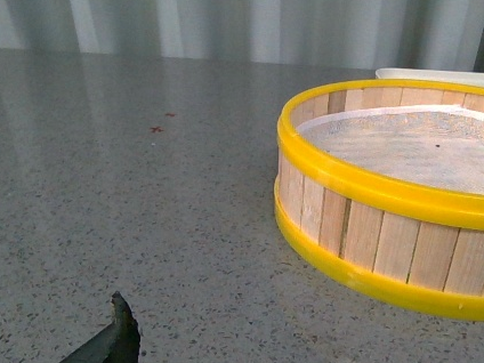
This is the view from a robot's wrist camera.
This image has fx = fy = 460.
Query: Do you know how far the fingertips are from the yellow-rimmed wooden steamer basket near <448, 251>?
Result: 12.9 cm away.
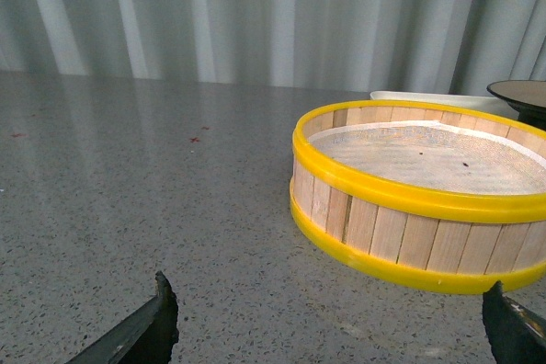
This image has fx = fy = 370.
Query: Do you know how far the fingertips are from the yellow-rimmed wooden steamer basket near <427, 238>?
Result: 13.1 cm away.
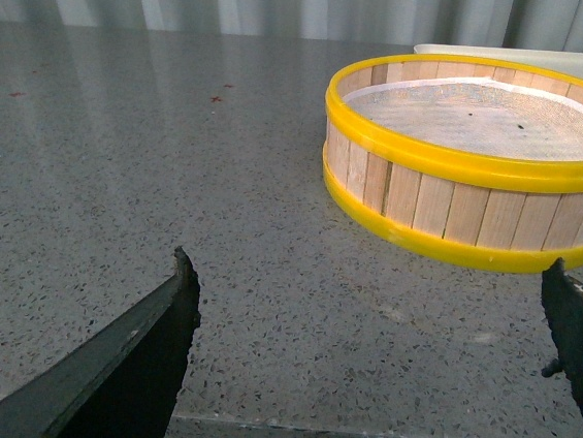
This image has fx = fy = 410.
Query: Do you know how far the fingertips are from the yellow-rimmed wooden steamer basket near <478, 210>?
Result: 12.9 cm away.
